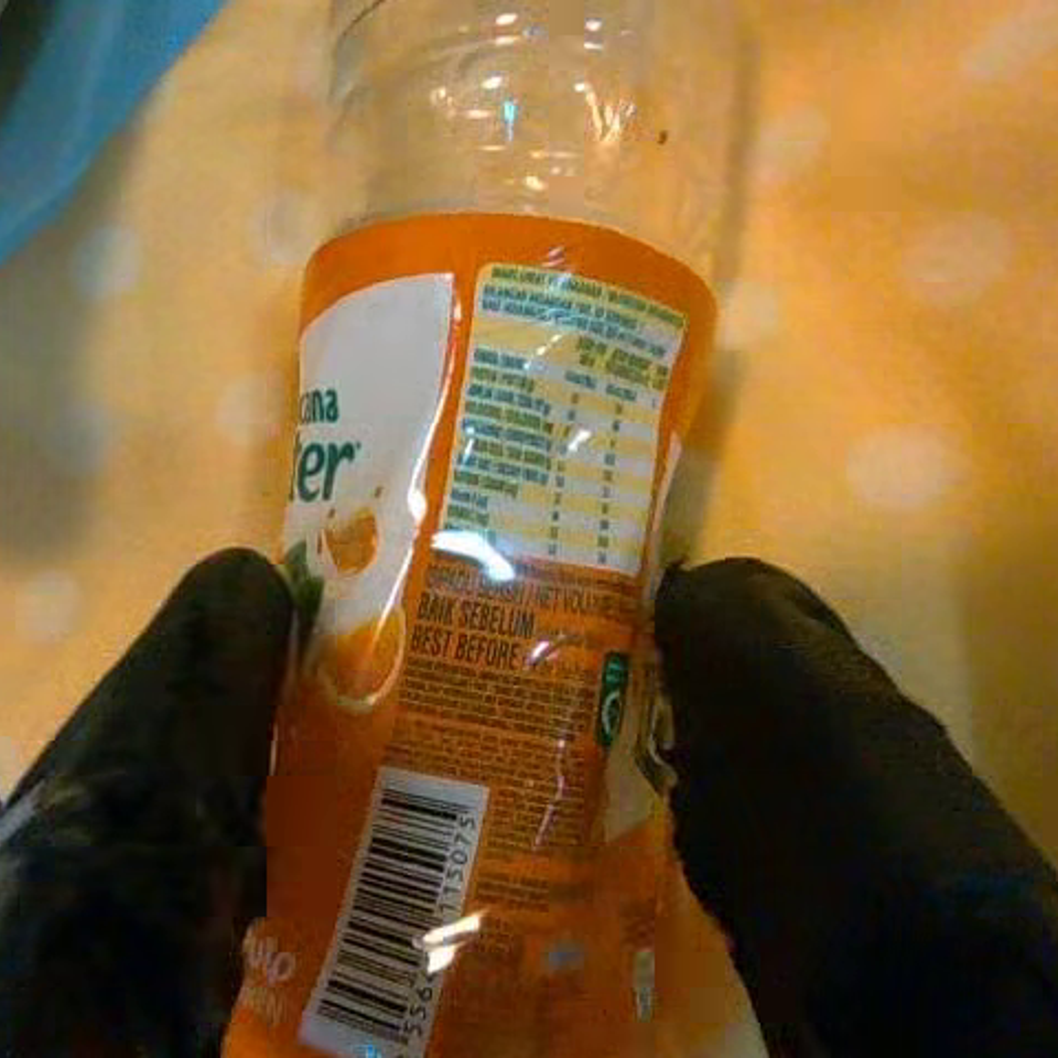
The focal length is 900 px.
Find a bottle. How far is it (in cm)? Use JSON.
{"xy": [508, 318], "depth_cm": 9.3}
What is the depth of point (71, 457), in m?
0.139
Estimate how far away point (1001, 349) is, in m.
0.101
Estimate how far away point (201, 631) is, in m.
0.087
